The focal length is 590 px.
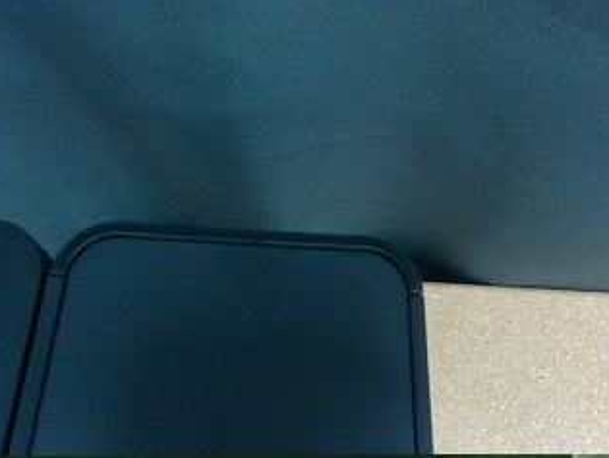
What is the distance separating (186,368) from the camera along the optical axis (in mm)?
178

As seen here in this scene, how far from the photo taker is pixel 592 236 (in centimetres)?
38.5

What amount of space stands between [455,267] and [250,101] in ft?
0.927

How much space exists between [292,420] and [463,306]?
0.366m

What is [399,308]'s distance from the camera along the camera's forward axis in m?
0.191

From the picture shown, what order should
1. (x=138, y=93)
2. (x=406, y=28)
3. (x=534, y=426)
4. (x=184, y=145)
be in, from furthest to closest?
(x=534, y=426) > (x=184, y=145) > (x=138, y=93) > (x=406, y=28)

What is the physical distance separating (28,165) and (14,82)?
0.281 ft

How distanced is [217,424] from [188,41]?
0.524 ft

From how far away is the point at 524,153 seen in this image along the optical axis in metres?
0.321

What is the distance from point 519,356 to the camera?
49.7 cm

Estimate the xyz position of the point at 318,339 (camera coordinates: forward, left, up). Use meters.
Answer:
(0.185, -0.004, -0.034)

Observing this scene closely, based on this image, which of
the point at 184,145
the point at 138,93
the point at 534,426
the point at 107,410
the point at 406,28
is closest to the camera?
the point at 107,410

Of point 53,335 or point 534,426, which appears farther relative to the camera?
point 534,426

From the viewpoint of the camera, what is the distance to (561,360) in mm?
497

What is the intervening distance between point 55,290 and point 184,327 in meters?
0.042

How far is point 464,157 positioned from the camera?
13.62 inches

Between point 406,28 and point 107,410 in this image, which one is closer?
point 107,410

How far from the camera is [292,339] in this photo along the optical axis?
7.25 inches

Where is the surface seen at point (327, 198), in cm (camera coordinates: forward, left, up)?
(41.0, -1.6, 2.2)

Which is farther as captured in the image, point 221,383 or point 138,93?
point 138,93

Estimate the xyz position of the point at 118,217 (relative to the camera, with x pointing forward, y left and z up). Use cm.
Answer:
(45.7, 14.2, 0.9)

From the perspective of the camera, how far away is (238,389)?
0.580 feet

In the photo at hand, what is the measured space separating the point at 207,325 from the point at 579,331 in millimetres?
424
